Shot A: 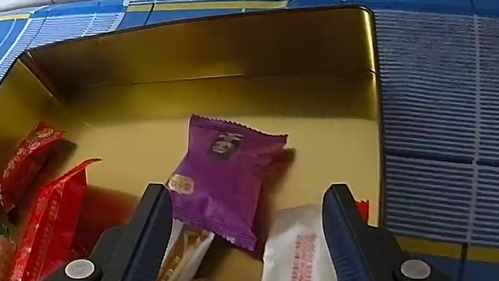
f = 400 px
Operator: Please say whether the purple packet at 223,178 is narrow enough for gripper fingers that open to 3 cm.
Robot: no
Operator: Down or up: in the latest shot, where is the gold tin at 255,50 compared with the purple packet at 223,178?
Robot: up
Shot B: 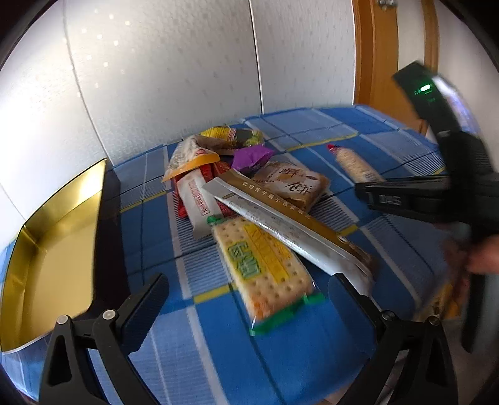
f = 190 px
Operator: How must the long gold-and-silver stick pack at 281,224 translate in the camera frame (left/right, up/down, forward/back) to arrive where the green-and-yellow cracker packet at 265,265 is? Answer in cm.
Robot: left: 1.3 cm; down: 3.0 cm; back: 1.2 cm
